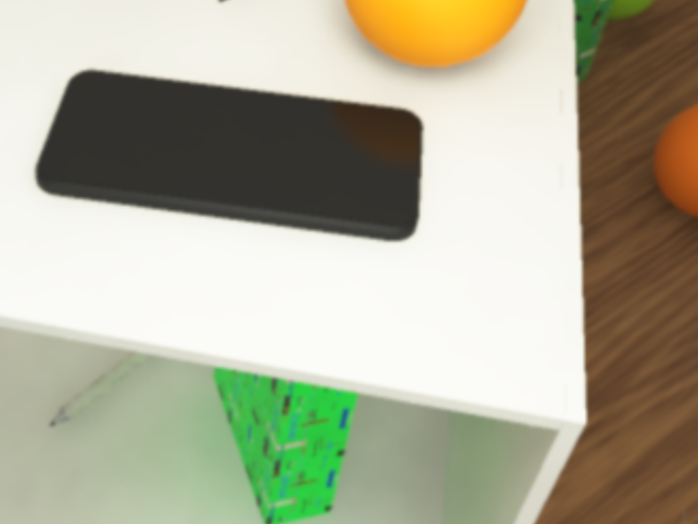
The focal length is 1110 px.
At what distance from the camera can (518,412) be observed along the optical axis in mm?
372

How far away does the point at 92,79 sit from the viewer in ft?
1.456

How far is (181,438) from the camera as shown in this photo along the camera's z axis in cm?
62.4

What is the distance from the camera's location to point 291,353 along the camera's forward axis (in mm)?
375

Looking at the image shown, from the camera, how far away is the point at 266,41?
0.487 meters

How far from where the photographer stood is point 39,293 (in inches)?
14.85

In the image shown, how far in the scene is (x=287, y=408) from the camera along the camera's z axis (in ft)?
1.678

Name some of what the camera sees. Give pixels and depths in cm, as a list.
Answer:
- phone [236, 155]: 42.4 cm
